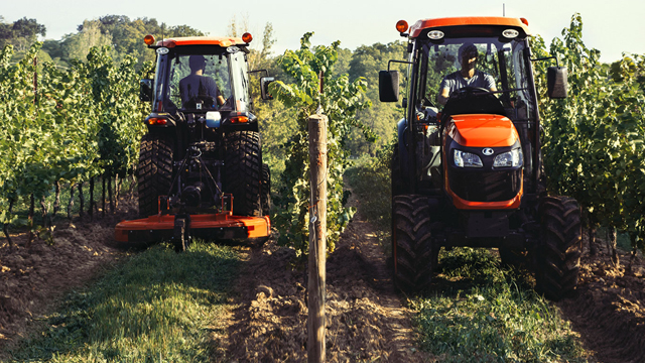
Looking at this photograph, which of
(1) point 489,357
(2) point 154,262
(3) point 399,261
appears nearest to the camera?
(1) point 489,357

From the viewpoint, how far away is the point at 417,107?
6133 mm

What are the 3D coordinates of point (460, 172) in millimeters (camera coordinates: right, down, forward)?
(1265, -79, 5363)

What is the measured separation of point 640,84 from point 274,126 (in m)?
18.7

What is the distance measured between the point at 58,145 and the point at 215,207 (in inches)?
94.9

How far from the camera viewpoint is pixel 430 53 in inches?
236

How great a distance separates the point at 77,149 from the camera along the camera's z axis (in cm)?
876

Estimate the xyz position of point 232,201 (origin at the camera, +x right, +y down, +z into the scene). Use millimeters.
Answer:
(-1179, 257, 7625)

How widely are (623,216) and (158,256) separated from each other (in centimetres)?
523

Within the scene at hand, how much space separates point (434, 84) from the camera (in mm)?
6039

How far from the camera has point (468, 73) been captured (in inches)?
235

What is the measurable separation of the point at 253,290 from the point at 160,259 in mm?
1604

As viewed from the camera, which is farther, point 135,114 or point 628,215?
point 135,114

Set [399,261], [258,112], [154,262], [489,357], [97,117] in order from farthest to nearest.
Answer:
[258,112] → [97,117] → [154,262] → [399,261] → [489,357]

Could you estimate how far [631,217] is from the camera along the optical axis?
584 cm

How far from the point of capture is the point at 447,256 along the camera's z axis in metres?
7.16

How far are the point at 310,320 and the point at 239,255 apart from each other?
3.94m

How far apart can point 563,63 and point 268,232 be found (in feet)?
15.8

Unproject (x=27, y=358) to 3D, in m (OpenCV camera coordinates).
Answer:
(-2.15, 1.29, 4.26)

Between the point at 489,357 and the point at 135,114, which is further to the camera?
the point at 135,114

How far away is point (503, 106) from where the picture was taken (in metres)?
5.86

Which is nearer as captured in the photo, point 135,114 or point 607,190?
point 607,190

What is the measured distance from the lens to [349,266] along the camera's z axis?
22.1 ft
